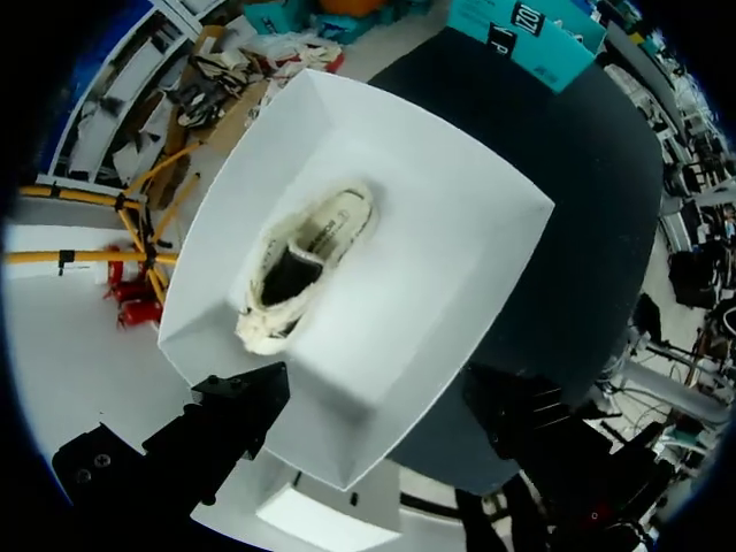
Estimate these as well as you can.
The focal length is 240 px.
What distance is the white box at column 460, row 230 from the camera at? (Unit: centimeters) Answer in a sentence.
Looking through the camera, the white box at column 460, row 230 is about 31.2 cm away.
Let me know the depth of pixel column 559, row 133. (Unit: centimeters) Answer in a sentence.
Measured from the camera, pixel column 559, row 133 is 29.3 cm away.
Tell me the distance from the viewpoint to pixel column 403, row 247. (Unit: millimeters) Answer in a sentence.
Relative to the camera, pixel column 403, row 247 sits at a depth of 317 mm.
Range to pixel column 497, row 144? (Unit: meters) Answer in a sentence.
The camera sees pixel column 497, row 144 at a depth of 0.305 m.
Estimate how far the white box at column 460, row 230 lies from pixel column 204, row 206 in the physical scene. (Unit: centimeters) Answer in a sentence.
From pixel column 204, row 206 to the white box at column 460, row 230 it is 31.4 cm.
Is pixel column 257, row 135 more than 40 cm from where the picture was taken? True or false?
false
